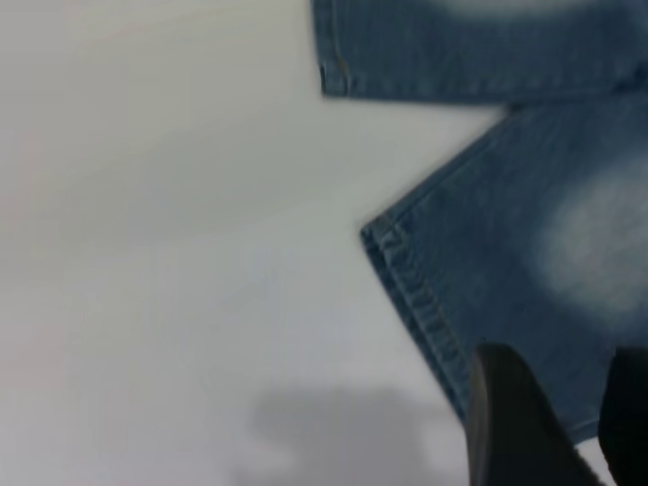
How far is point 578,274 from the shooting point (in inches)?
17.29

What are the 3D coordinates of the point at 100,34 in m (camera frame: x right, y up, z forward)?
(-0.177, 0.166, 0.483)

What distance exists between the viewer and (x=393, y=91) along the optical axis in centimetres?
47.5

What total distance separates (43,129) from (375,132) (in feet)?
0.813

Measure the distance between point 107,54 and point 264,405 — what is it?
0.291 metres

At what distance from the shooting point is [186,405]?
0.429 meters

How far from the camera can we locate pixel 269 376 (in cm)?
43.3

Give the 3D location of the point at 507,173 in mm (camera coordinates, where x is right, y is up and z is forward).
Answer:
(129, 56, 455)

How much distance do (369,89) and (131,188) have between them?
0.193m

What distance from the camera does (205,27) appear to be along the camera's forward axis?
19.06 inches

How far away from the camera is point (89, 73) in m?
0.476

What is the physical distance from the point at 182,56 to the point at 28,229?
0.172 meters

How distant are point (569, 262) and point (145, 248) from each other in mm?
303

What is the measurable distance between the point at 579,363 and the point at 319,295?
7.29 inches

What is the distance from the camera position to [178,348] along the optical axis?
43.6 cm

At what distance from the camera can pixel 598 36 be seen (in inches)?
18.53

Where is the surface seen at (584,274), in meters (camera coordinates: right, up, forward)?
(0.178, -0.018, 0.439)

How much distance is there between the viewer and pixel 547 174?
1.488 feet
